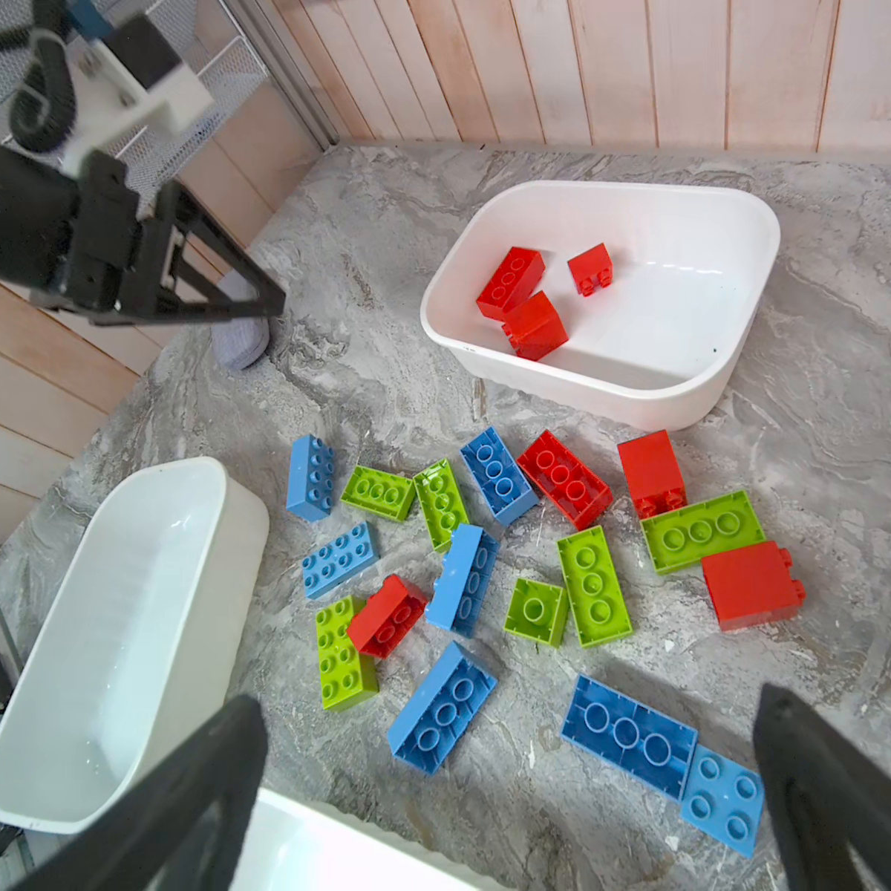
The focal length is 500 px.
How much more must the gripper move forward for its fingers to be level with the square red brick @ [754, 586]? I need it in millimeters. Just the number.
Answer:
134
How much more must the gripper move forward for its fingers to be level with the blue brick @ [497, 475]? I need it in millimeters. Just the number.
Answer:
246
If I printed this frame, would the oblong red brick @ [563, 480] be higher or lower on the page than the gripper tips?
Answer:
higher
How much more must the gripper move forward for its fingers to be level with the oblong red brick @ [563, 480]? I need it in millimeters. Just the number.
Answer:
236
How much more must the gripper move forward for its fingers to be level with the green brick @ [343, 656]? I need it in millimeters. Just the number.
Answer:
180
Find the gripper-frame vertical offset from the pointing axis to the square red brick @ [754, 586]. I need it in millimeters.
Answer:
down by 92
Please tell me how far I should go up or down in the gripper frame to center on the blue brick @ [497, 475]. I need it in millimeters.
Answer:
down by 97
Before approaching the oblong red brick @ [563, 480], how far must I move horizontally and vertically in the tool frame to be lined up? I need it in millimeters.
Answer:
right by 46; down by 94
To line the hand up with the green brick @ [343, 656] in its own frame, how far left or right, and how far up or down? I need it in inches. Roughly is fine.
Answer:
left by 4; down by 8
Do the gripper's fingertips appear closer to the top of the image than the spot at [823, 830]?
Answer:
yes
